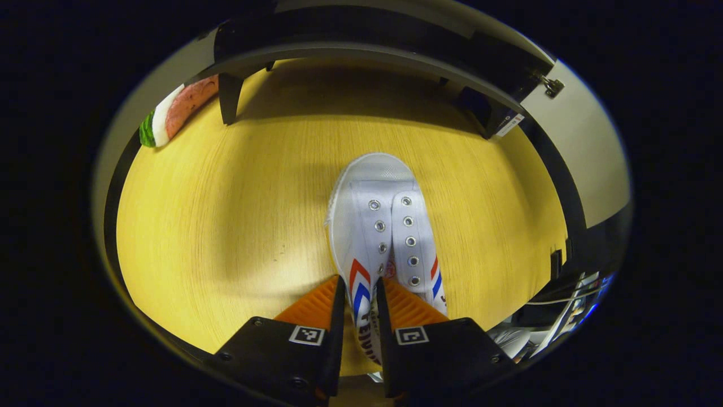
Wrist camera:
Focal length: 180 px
**What distance separates the yellow wood-grain table @ (226, 226) from the camera (m)?**
0.145 m

**Report the depth value at the spot at pixel (264, 91). Measure in m.**
0.226 m

**Could you estimate how far the spot at pixel (260, 194) is from the camera (m)?**
0.164 m

**How far away from the viewer does the spot at pixel (406, 324) sit (m)?**
0.077 m

**how far away is the spot at pixel (403, 137) from the camera in this shot
Measure in m.**
0.224 m

**Estimate the depth separation of the spot at pixel (255, 137) relative to the spot at pixel (418, 274). Measure in m.**
0.051 m

**I need to know: is the spot at pixel (214, 220) over 0.1 m from the camera?**
yep

